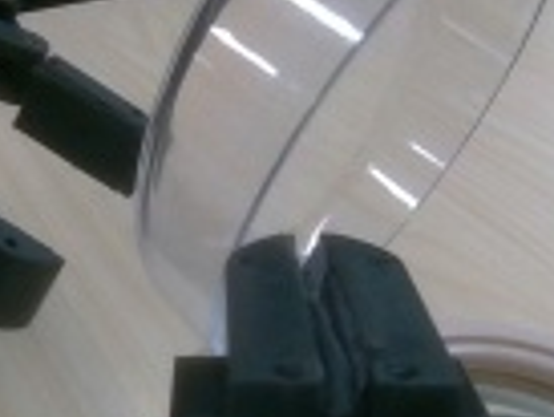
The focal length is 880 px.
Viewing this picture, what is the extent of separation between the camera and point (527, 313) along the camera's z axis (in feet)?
1.05

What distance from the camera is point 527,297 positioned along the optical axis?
32.6 cm

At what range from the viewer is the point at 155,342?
0.29 metres

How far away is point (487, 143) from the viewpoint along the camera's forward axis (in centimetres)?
41.5

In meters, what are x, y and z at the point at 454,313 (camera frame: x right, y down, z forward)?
(0.063, 0.038, 0.316)

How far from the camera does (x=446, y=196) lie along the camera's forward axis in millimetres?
377

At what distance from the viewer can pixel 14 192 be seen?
0.35 meters

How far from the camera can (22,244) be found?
183 mm

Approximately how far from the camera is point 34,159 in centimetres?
37.6

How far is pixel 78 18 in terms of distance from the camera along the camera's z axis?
49.8 centimetres

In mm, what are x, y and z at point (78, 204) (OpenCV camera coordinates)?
(-80, -1, 352)

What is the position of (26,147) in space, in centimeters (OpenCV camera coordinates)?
(-11.1, -2.7, 38.4)
